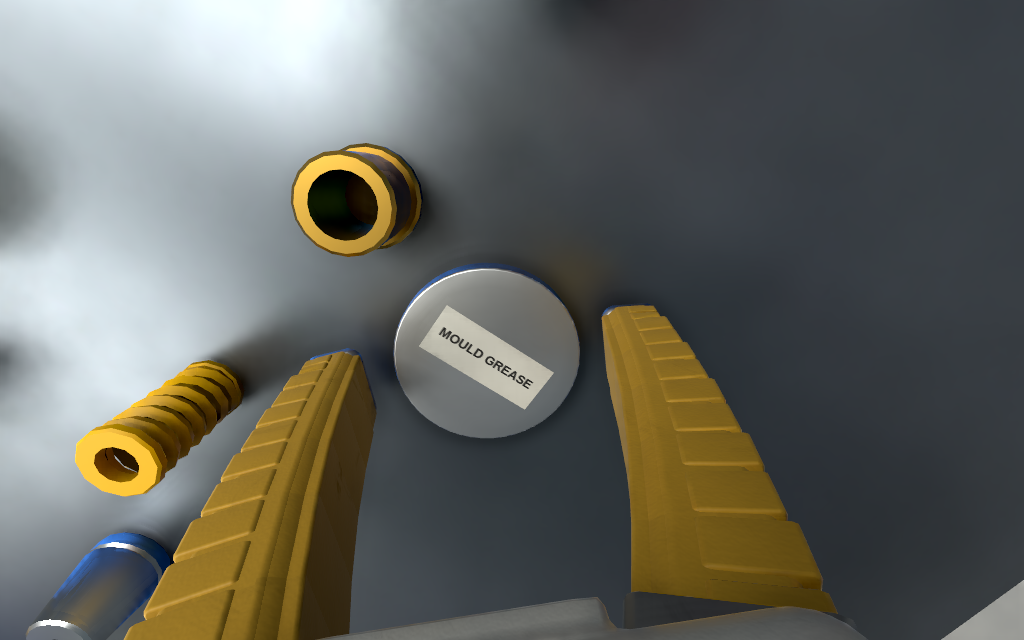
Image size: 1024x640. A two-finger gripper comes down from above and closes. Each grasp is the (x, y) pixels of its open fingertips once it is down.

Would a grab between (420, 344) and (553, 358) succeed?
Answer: No

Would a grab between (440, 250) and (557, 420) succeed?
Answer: Yes

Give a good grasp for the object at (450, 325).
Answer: [[375, 349], [598, 350]]

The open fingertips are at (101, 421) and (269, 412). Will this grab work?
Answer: Yes

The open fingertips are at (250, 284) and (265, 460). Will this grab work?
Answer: No

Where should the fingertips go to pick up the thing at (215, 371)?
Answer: [[129, 365], [233, 452]]

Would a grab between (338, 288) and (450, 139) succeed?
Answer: Yes

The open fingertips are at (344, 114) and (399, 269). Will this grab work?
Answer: Yes

